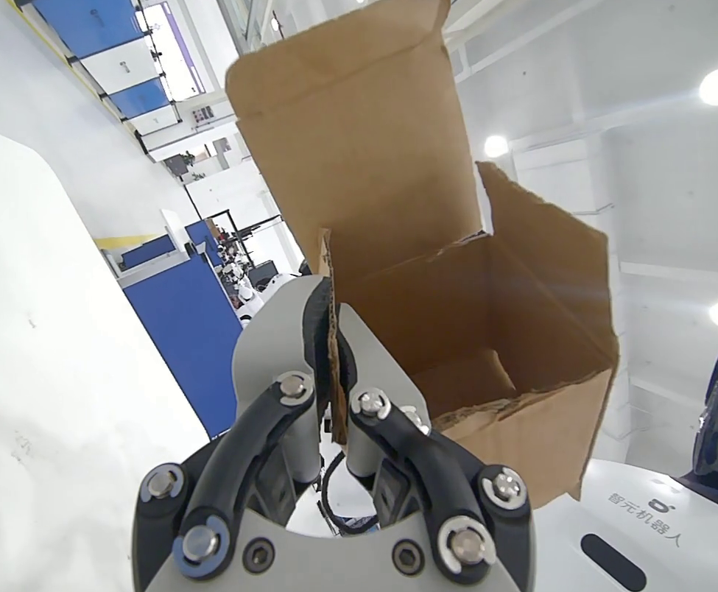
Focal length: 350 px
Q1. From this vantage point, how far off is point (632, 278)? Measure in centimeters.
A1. 429.7 cm

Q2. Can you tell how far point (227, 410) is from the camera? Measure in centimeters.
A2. 119.0 cm

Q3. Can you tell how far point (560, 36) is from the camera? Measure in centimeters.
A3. 377.6 cm

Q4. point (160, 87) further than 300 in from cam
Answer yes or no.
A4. no

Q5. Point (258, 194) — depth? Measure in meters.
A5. 6.914 m

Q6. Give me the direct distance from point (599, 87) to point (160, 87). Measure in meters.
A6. 5.588 m

